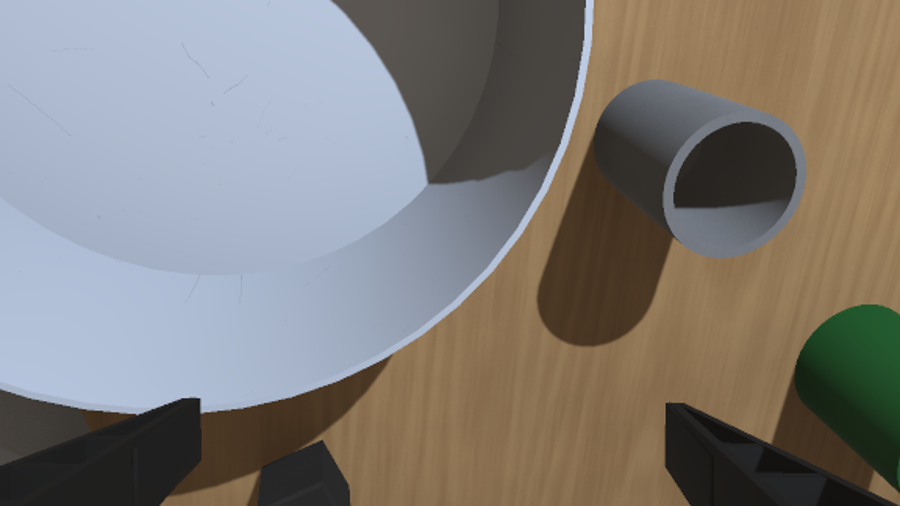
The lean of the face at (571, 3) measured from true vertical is 0°.
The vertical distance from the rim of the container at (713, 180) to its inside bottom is 5.2 centimetres.
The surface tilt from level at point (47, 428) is 90°.
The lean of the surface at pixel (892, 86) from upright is 90°.
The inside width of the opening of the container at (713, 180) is 3.8 centimetres.
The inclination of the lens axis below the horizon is 64°.
